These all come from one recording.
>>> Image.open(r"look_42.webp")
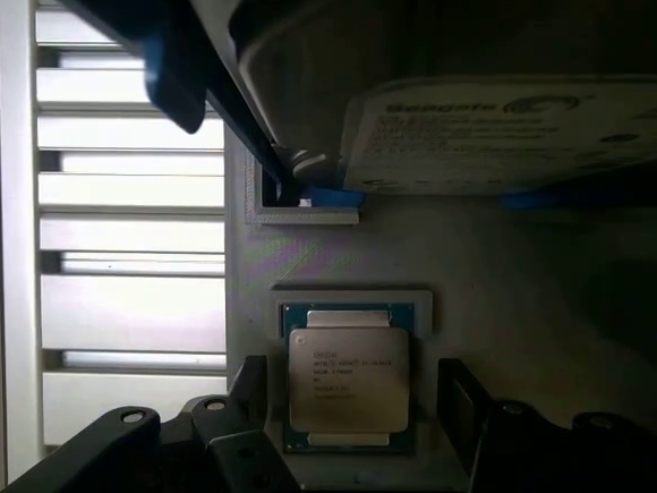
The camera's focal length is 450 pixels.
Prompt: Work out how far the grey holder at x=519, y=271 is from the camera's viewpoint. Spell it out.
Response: Seven inches

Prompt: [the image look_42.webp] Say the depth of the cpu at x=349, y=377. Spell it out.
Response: Six inches

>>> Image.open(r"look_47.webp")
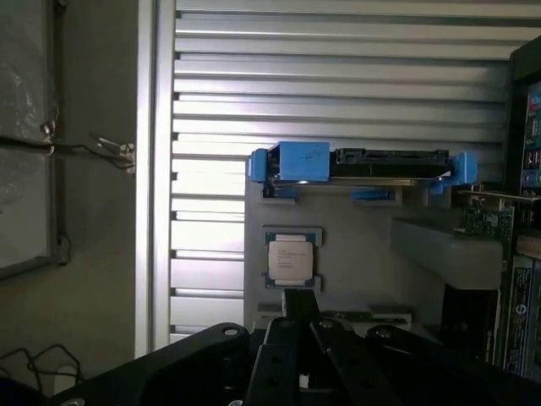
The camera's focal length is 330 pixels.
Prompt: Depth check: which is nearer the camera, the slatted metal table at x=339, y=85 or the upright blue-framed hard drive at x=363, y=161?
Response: The upright blue-framed hard drive

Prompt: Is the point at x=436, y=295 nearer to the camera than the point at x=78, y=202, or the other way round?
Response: The point at x=436, y=295

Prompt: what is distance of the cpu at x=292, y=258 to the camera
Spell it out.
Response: Twelve inches

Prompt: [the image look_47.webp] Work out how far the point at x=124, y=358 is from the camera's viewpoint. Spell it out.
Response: Forty-seven inches

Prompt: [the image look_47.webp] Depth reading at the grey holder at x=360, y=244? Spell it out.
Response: Thirteen inches

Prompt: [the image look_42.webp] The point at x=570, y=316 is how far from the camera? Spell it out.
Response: Seven inches

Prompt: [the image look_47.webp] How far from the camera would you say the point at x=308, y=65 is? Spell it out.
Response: Thirteen inches

